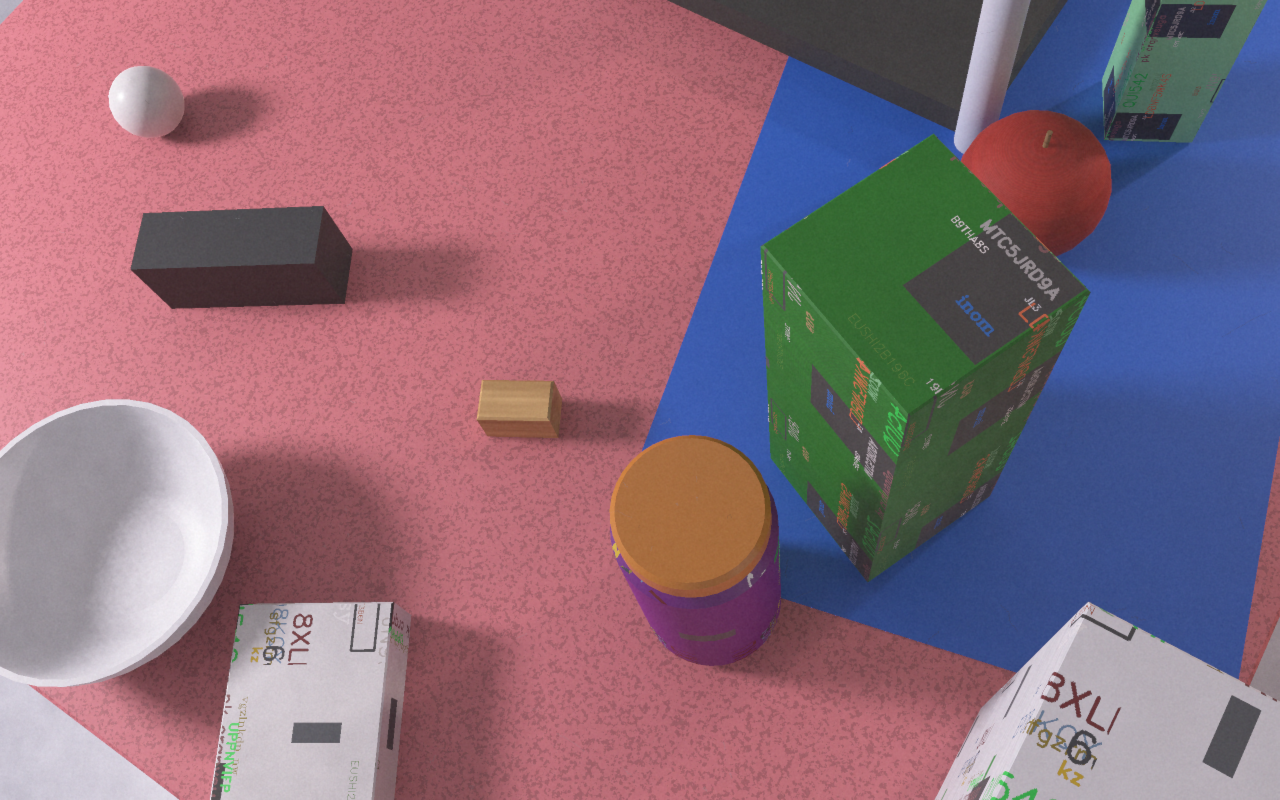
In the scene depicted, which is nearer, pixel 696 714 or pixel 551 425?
pixel 696 714

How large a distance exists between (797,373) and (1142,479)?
0.678 feet

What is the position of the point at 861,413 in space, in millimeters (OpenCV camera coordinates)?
(73, 4, 382)

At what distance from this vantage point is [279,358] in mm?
608

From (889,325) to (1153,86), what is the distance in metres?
0.293

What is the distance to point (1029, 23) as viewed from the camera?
612 millimetres

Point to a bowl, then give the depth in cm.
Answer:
[106,541], 57.4 cm

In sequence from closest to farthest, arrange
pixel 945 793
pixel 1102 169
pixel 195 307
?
pixel 945 793, pixel 1102 169, pixel 195 307

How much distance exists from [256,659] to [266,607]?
23mm

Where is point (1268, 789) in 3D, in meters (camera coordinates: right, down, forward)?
(0.159, 0.098, 0.293)

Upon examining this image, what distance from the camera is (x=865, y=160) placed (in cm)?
61.2

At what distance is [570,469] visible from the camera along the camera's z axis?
56.4 centimetres

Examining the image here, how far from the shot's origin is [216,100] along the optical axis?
682 millimetres

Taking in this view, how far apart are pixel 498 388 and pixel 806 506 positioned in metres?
0.157

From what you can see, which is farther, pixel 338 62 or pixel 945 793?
pixel 338 62

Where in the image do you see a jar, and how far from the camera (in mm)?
(699,547), 399 mm

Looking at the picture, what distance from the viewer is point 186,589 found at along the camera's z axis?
1.832 ft

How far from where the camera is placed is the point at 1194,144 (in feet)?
1.944

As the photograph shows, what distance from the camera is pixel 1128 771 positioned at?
11.77 inches
